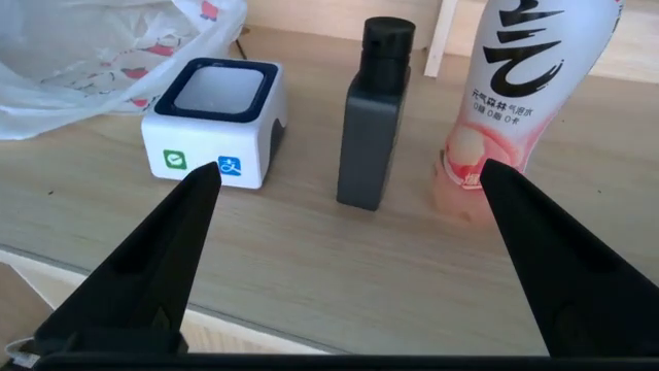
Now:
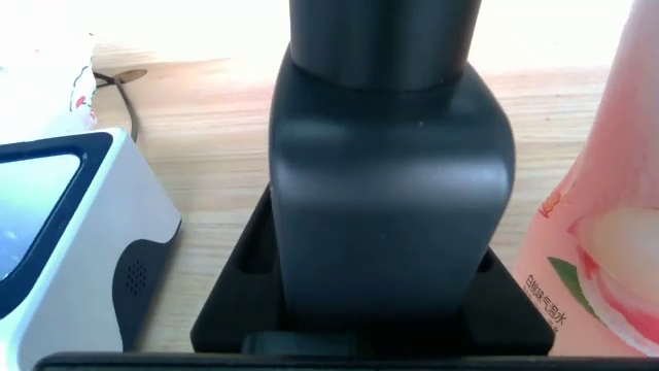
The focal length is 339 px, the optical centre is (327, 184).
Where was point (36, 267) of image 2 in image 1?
[255, 112]
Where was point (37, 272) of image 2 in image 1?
[256, 114]
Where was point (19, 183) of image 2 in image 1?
[230, 80]
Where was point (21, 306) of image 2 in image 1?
[254, 123]
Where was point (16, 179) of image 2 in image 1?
[228, 78]
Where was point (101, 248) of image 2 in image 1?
[271, 115]
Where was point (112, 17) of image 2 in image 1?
out of view
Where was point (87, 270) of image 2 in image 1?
[268, 121]
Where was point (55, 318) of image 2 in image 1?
[262, 132]
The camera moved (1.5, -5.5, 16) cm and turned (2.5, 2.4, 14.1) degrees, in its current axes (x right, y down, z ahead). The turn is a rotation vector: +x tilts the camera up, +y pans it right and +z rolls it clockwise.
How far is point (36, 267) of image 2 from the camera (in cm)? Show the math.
Same point in image 1: (255, 112)
Lens distortion: small
Corrected for the turn = (255, 112) rotated by (-2.5, -2.4, -14.1) degrees = (227, 148)
Disparity in x = 227 − 36 = 191 px
Pixels from centre = 227 − 327 = -100 px
Depth = (focal length × move right − pixels from centre × move ahead) ÷ disparity = (339 × 1.5 − (-100) × 16) ÷ 191 = (508.5 − (-1600)) ÷ 191 = 2108.5 ÷ 191 = 11.0 cm
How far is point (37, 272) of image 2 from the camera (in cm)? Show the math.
Same point in image 1: (256, 114)
Lens distortion: small
Corrected for the turn = (256, 114) rotated by (-2.5, -2.4, -14.1) degrees = (228, 150)
Disparity in x = 228 − 37 = 191 px
Pixels from centre = 228 − 327 = -99 px
Depth = (focal length × move right − pixels from centre × move ahead) ÷ disparity = (339 × 1.5 − (-99) × 16) ÷ 191 = (508.5 − (-1584)) ÷ 191 = 2092.5 ÷ 191 = 11.0 cm
